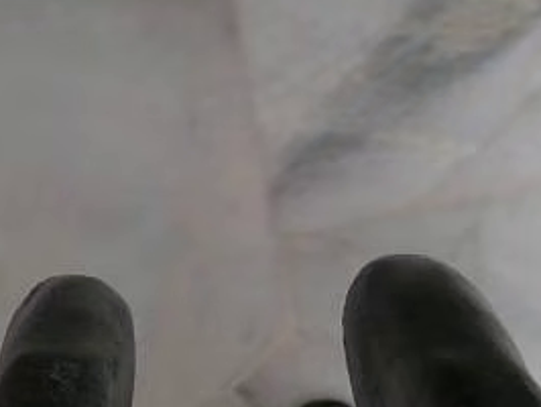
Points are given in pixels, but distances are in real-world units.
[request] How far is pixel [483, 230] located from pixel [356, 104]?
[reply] Approximately 138 mm.
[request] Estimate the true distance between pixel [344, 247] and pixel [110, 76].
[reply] Approximately 223 mm.
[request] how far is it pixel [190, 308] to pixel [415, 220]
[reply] Approximately 186 mm.
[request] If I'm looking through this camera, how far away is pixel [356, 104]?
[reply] Approximately 653 mm.
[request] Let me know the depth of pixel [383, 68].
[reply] Approximately 659 mm.
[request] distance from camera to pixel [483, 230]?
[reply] Approximately 653 mm.
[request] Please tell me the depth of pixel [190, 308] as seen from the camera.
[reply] Approximately 619 mm.
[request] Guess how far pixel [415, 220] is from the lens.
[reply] Approximately 647 mm.
